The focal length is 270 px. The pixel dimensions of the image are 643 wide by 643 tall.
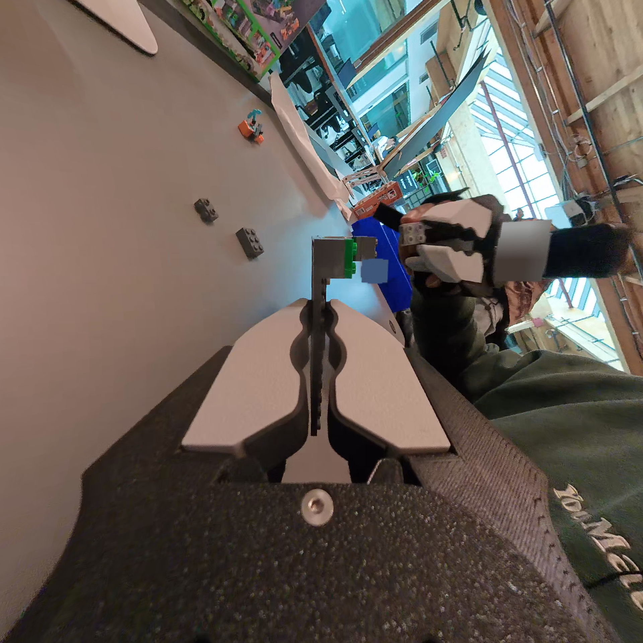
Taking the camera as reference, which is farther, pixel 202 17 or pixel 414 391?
pixel 202 17

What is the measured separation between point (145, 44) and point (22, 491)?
0.339m

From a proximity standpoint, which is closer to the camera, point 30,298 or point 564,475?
point 30,298

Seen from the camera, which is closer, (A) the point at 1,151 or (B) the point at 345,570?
(B) the point at 345,570

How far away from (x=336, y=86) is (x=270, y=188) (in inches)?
122.66

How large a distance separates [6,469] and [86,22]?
0.292 metres

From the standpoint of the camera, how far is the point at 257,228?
0.939 feet

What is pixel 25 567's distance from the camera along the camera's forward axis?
0.082 m

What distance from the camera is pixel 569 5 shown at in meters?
3.279

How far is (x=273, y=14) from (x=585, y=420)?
0.680 m

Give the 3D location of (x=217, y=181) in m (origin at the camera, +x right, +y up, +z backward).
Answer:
(-0.099, 0.133, -0.257)

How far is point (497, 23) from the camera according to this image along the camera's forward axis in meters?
3.767

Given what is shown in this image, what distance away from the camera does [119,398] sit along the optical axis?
120 millimetres

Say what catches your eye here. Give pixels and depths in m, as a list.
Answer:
- dark grey brick (249, 243): 0.243 m
- grey baseplate (317, 348): 0.125 m
- smaller dark brick (206, 210): 0.212 m

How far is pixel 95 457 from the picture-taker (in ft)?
0.346

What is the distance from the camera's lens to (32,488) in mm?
89

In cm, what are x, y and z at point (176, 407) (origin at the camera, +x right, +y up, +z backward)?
(-3.8, -2.3, -7.2)

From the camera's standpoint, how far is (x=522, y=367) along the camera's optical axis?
0.403m
